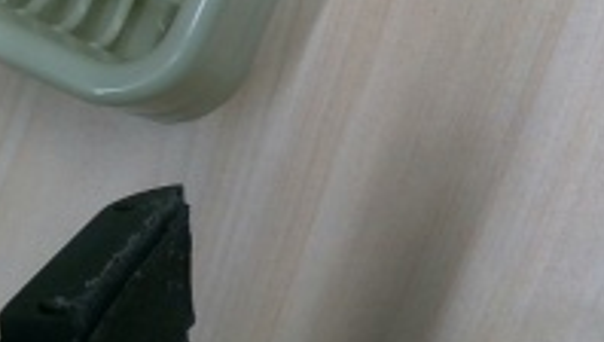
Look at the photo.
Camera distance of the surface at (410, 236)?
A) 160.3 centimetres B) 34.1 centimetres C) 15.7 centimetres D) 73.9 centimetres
C) 15.7 centimetres
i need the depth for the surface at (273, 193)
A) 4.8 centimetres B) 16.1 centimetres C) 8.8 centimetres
B) 16.1 centimetres
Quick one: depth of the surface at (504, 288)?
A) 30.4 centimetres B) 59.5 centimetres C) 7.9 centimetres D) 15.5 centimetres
D) 15.5 centimetres
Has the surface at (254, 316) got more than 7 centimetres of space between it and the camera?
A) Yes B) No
A) Yes
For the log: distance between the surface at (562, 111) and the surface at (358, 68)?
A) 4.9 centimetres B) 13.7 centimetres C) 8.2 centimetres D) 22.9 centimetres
A) 4.9 centimetres
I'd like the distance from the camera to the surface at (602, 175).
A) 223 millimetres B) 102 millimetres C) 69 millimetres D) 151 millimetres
D) 151 millimetres
